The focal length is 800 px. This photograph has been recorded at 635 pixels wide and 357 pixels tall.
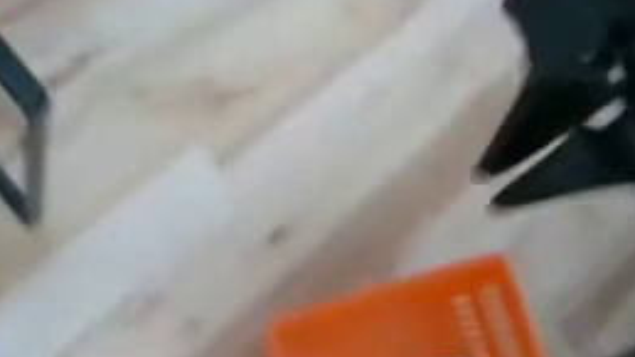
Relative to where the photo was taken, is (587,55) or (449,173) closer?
(587,55)

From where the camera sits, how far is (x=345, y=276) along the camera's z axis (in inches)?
19.26

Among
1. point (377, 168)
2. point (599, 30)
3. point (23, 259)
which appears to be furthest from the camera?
point (377, 168)

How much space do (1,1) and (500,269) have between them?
337 millimetres

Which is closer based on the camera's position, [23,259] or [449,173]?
[23,259]

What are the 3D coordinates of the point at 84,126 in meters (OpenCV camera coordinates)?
(-0.137, -0.030, 0.461)

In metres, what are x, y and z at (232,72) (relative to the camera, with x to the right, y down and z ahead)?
(-0.055, -0.065, 0.505)

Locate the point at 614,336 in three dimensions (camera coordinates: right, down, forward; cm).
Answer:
(19.3, 10.5, 54.3)

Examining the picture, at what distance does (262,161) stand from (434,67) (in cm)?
14.4

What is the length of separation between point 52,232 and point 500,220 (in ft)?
0.942

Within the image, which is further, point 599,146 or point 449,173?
point 449,173

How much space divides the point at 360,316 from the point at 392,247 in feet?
0.173

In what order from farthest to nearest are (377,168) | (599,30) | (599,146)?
(377,168)
(599,146)
(599,30)

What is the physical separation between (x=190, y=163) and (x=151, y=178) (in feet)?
0.086

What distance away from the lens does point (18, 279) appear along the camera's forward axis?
42.0cm

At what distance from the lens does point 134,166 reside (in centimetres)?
46.4

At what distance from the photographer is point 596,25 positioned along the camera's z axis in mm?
306

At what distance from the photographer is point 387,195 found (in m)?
0.516

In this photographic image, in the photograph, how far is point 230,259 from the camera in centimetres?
46.7

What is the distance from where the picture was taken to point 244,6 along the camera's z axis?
522mm

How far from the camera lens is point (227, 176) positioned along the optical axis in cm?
48.2

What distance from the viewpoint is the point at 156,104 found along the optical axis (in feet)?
1.575

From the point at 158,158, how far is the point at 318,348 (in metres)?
0.147
